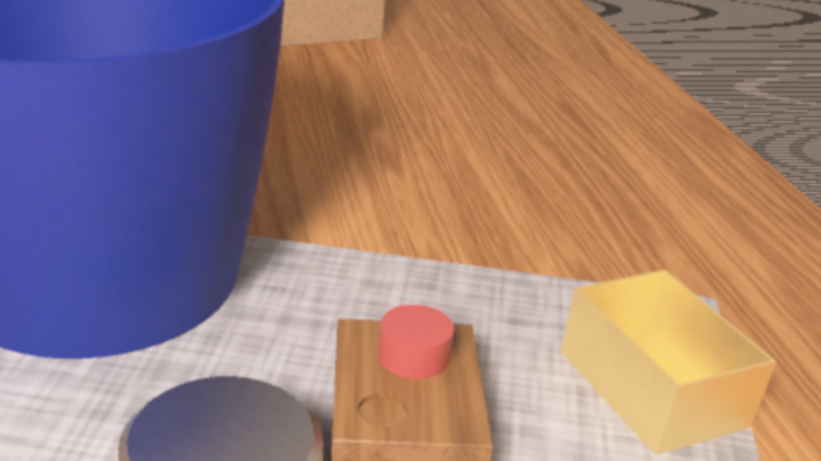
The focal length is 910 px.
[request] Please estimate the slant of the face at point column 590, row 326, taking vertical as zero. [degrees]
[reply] 0 degrees
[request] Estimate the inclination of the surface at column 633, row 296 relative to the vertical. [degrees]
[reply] 0 degrees
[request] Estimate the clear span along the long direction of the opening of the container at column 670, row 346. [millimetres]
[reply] 81 mm
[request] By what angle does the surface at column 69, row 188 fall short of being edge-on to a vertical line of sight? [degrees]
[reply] 9 degrees
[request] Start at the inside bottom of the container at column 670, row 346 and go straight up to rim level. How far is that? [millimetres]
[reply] 41 mm
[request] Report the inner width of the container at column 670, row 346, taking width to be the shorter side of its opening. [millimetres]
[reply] 55 mm
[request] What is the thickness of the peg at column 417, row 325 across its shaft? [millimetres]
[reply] 34 mm
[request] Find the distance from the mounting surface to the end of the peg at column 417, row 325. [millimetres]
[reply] 18 mm
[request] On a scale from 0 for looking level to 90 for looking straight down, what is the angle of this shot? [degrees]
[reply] 30 degrees
